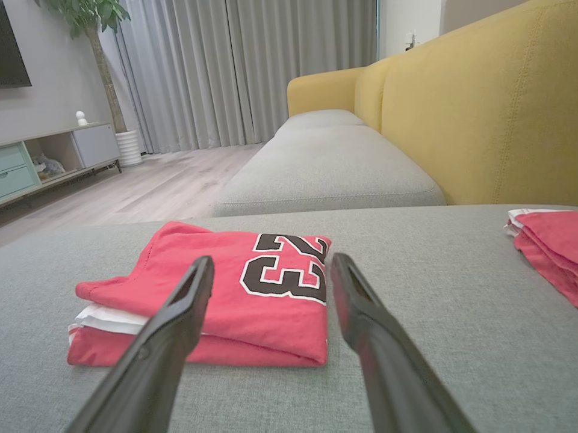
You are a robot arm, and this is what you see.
### Compared with point (27,15), is point (330,373) closer to the camera?
Yes.

### Compared with point (235,124), is point (224,414) closer to the camera?
Yes.

### Compared with point (114,64), is point (21,283) closer to the camera?
Yes.

### How much distance separates the camera from point (518,244)? A rough figure will do.
About 13 inches.

### I want to know how far point (21,283) is from point (518,244). A rough figure will do.
About 23 inches.

### If I drew a straight line from point (27,15) to point (224,414), how long would it be? A rough figure will do.
About 141 inches.

